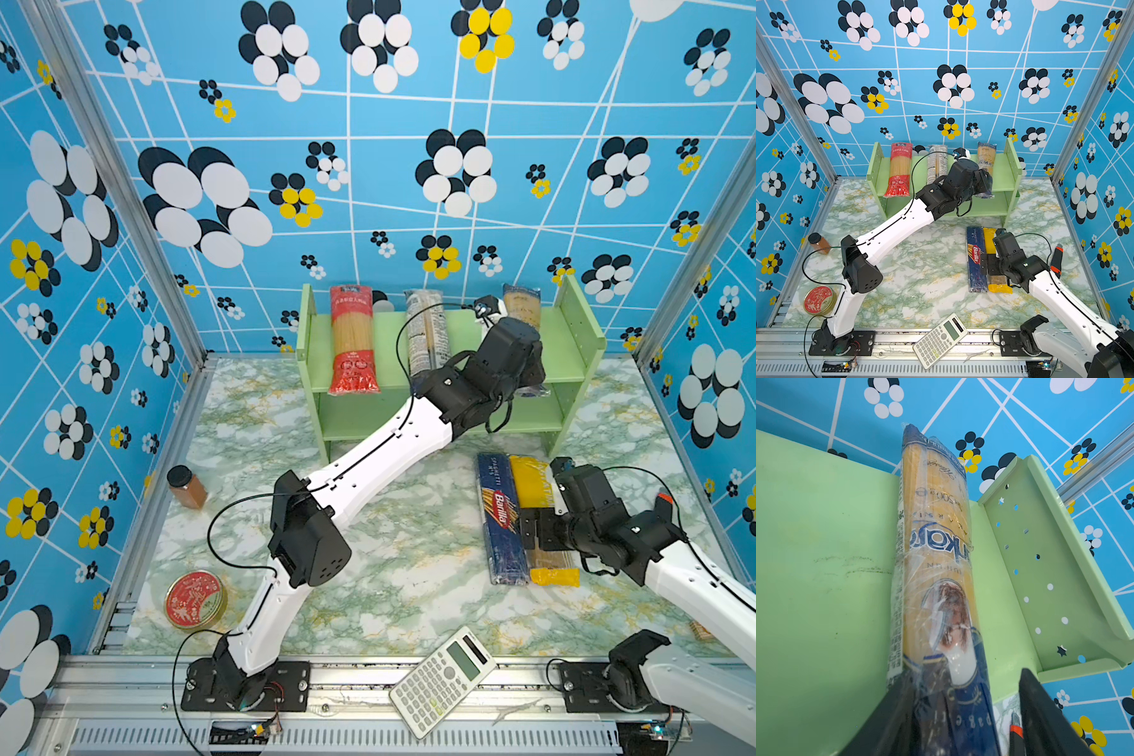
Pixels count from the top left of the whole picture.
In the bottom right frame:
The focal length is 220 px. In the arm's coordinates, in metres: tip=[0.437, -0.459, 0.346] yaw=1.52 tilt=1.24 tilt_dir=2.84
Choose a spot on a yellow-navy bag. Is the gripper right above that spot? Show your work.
Yellow-navy bag: at (937, 544)
Where the gripper would land: (910, 697)
Gap right in the image: about -0.019 m (measured parallel to the ground, though from here the point appears right of the landing spot)
Gap up in the image: about 0.065 m
Image right, in the arm's axes = (cos(yaw), sin(yaw)) = (cos(1.52), sin(1.52)) = (0.051, 0.999)
Image up, in the arm's axes = (-sin(yaw), cos(yaw)) = (-0.999, 0.051)
Move = gap right * image right + gap up * image up = -0.019 * (0.051, 0.999) + 0.065 * (-0.999, 0.051) = (-0.066, -0.016) m
Target = tip + move = (0.437, -0.459) + (-0.066, -0.016) = (0.371, -0.475) m
Length of the move = sqrt((-0.066)^2 + (-0.016)^2) = 0.068 m
Lined up (within 0.02 m)? 0.068 >= 0.02, so no
